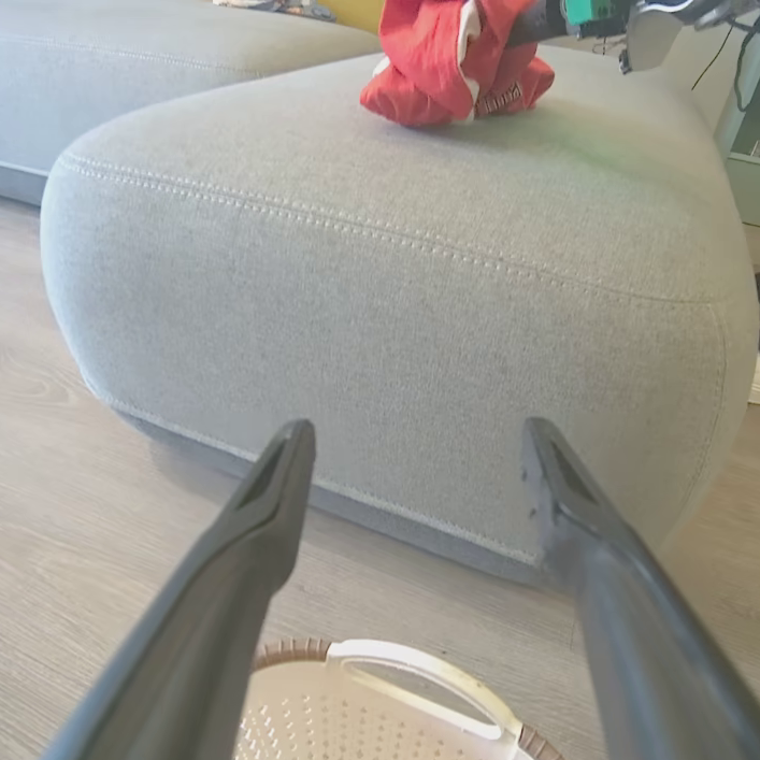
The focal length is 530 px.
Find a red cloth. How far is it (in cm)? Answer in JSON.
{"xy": [419, 89], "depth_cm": 36.9}
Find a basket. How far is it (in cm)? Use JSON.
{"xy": [362, 707], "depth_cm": 31.2}
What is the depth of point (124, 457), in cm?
58.7
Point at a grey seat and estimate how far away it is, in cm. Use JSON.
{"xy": [343, 270], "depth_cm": 34.0}
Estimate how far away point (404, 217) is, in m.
0.333
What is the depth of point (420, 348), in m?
0.339
